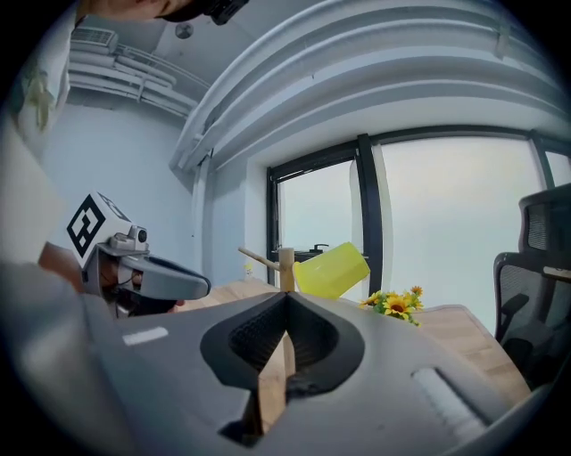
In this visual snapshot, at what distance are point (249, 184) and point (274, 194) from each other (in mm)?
264

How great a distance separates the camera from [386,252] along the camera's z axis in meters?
0.75

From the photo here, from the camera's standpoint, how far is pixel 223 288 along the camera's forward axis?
0.80 metres

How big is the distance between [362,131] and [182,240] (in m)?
2.23

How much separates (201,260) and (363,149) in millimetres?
1811

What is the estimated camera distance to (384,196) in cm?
77.2

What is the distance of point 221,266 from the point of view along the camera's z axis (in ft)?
4.35

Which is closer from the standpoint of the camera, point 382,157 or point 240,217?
point 382,157

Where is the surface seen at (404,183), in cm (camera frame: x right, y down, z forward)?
(77.6, -28.6, 69.7)

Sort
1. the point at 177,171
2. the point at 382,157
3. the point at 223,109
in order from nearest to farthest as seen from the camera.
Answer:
the point at 382,157, the point at 223,109, the point at 177,171

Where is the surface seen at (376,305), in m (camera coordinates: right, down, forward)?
(0.270, 0.237, 0.325)

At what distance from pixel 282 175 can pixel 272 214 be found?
0.40 m

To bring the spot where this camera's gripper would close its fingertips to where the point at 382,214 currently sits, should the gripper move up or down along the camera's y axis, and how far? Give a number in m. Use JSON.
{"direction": "up", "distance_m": 0.129}

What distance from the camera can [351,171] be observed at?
903 mm

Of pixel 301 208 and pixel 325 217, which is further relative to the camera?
pixel 301 208

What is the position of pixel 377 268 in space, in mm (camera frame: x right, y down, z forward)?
(560, 261, 717)

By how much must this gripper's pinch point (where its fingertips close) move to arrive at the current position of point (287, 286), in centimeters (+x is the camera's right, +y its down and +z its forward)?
(0.8, 3.1, 7.2)

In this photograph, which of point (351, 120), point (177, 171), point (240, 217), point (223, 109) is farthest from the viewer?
point (177, 171)

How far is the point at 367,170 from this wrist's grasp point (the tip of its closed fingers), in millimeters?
950

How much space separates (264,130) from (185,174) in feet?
4.46

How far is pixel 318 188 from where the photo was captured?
1.08m

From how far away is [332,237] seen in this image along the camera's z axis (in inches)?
40.00

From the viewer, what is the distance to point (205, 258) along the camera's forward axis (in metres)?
1.47

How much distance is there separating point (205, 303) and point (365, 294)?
100.9 centimetres

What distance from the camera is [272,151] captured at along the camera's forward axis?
1.06m

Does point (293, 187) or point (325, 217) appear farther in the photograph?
point (293, 187)

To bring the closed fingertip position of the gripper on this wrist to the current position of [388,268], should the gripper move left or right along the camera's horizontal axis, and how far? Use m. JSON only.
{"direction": "right", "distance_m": 0.675}
